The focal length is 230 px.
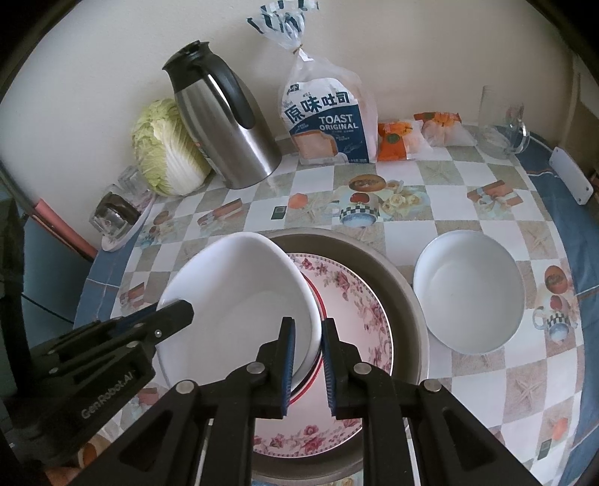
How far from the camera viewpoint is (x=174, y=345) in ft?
0.45

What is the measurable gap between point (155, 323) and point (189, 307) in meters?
0.03

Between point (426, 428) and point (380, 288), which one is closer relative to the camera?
point (426, 428)

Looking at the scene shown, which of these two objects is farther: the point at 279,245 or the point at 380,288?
the point at 279,245

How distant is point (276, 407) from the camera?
63 mm

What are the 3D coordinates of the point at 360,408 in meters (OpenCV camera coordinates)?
(0.019, 0.048, 0.064)

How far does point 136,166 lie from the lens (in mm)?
463

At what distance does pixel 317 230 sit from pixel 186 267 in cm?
12.5

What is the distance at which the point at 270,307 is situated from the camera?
0.511 ft

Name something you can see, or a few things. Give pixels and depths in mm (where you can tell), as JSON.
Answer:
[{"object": "large white bowl", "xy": [240, 303], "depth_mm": 166}, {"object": "glass pitcher", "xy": [502, 123]}, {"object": "floral plate", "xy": [348, 299], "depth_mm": 196}, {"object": "round metal pan", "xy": [404, 299], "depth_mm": 164}]

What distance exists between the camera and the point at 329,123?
0.896 feet

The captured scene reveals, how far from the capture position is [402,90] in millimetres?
313

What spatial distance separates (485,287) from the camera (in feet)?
0.56

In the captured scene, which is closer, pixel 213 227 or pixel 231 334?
pixel 231 334

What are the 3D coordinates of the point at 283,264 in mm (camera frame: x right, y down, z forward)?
(-11, 1, 125)

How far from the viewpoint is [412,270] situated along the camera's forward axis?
0.23 meters

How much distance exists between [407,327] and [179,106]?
0.42 m

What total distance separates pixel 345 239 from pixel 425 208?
0.14m
